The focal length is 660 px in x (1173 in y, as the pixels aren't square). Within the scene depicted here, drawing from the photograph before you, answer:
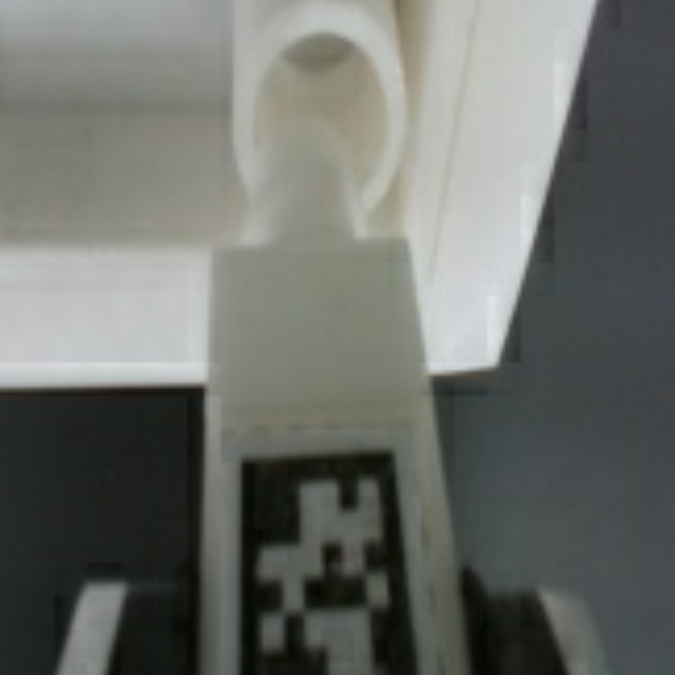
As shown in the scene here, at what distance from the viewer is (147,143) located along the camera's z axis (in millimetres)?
148

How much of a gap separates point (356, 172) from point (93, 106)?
0.064 metres

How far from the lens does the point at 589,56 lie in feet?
0.535

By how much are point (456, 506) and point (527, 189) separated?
0.408ft

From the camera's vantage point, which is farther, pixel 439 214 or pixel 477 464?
pixel 477 464

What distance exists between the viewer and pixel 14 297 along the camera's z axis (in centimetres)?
14.0

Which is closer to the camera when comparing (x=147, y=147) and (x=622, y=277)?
(x=147, y=147)

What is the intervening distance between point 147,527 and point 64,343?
10.1 centimetres

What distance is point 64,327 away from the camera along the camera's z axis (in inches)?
5.71

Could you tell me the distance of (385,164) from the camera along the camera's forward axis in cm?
13.2

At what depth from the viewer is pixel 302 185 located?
100 mm

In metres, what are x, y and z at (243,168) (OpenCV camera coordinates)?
(-0.015, -0.016, 0.107)

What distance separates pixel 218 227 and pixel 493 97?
5.9 centimetres

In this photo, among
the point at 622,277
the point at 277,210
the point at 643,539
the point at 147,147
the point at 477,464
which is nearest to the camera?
the point at 277,210

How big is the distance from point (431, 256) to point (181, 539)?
0.458 ft

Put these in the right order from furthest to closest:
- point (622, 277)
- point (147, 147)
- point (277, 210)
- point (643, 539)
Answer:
point (643, 539) > point (622, 277) > point (147, 147) > point (277, 210)

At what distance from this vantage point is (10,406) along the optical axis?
204 mm

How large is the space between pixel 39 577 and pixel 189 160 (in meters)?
0.152

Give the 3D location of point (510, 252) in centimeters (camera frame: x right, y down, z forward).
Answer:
(3.8, -1.1, 14.6)

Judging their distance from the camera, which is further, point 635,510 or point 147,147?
point 635,510

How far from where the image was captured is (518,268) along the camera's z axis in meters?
0.149

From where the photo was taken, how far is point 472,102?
12.6 centimetres

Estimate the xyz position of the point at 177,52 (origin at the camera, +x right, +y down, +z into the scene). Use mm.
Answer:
(-36, -36, 146)
